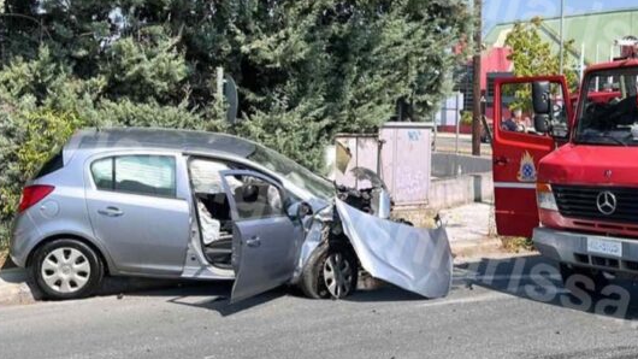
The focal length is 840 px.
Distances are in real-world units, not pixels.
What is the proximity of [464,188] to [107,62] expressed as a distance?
689 cm

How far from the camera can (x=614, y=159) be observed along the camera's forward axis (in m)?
7.08

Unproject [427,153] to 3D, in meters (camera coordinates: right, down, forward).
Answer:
(1.82, -0.43, 13.92)

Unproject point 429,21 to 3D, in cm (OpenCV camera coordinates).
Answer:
(182, -262, 1369)

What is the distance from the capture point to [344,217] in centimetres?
776

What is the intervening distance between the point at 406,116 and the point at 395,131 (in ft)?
3.68

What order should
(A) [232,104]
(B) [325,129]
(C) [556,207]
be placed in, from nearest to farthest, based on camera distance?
(C) [556,207] < (A) [232,104] < (B) [325,129]

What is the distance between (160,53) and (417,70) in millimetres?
4572

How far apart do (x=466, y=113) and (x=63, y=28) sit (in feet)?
143

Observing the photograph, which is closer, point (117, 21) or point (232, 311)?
point (232, 311)

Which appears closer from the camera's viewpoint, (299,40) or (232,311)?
(232,311)

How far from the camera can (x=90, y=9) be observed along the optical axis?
35.9 ft

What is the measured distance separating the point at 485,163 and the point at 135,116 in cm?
1791

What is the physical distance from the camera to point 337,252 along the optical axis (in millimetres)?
8161

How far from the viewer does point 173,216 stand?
804 centimetres

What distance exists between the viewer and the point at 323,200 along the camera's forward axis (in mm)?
8097

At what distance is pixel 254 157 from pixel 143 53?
3225 millimetres

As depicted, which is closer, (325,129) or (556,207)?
(556,207)

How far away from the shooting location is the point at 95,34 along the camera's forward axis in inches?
424

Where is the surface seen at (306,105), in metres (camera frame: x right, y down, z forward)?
(-0.17, -1.05, 11.89)

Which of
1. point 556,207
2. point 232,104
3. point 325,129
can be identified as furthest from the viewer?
point 325,129

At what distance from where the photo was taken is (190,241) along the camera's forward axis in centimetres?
805

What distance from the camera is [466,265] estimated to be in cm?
1023
